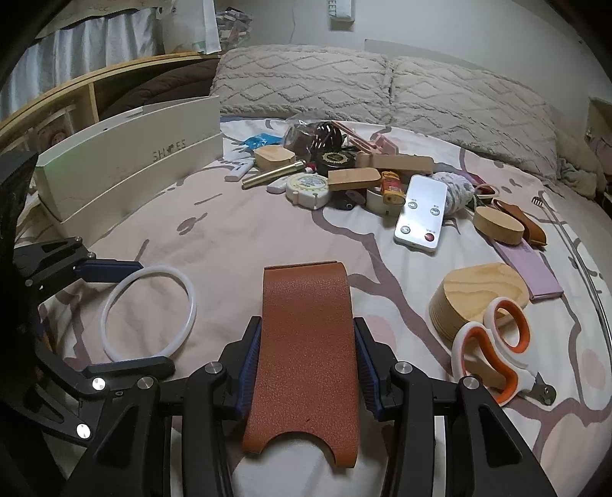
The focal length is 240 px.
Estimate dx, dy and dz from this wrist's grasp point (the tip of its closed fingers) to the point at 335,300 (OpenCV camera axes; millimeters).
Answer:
(12, -18, -17)

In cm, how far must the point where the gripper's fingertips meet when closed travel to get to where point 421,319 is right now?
6.8

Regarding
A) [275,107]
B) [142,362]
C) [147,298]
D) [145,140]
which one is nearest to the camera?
[142,362]

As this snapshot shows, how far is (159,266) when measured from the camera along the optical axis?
16.0 cm

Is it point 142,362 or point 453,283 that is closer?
point 142,362

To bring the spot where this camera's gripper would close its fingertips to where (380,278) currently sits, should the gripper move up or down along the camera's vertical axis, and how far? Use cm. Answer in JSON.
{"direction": "up", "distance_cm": 2.6}

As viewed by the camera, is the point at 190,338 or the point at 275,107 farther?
the point at 275,107

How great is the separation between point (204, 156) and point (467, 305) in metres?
0.401

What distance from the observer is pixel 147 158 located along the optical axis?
9.31 inches

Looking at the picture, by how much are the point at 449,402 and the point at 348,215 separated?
183mm

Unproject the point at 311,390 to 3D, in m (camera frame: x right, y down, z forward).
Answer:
(0.001, 0.052, 0.086)

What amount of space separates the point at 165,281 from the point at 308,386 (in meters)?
0.130

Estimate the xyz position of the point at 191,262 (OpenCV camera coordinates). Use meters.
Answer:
(-0.090, 0.000, 0.167)

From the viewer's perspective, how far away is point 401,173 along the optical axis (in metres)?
0.233

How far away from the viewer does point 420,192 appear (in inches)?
7.80

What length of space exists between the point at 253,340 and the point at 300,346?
0.021 meters

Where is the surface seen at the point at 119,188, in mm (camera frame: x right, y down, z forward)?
(-230, -91, 208)

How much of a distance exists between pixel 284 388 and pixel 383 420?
42 millimetres

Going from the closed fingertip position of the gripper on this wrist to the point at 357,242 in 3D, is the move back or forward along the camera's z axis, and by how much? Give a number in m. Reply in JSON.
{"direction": "forward", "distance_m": 0.054}

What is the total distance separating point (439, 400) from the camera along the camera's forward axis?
63 millimetres

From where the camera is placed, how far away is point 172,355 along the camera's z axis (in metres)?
0.109

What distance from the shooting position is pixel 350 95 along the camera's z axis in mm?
589

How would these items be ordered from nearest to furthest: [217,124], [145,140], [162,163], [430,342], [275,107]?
[430,342] < [145,140] < [162,163] < [217,124] < [275,107]

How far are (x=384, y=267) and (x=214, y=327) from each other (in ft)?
0.394

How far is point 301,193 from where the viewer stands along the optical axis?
227 millimetres

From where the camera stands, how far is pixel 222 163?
0.350 metres

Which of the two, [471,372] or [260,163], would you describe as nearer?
[471,372]
